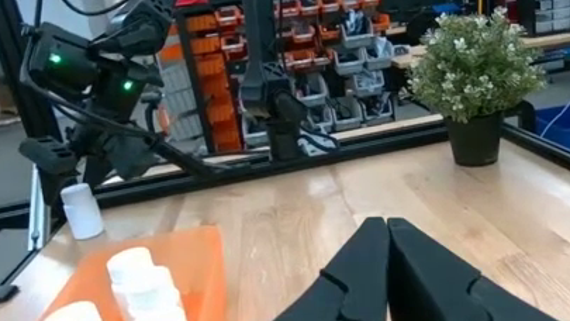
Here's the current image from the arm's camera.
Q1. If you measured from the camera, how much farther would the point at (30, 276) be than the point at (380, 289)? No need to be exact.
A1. 541 millimetres.

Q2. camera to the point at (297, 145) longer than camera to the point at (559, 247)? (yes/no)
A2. Yes.

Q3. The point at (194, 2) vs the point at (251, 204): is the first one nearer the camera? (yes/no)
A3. No.

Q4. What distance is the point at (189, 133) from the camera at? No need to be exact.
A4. 3561 millimetres.

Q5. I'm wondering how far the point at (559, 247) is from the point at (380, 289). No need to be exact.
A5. 467 millimetres.

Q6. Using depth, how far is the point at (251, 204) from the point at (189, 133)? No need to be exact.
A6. 2948 millimetres.

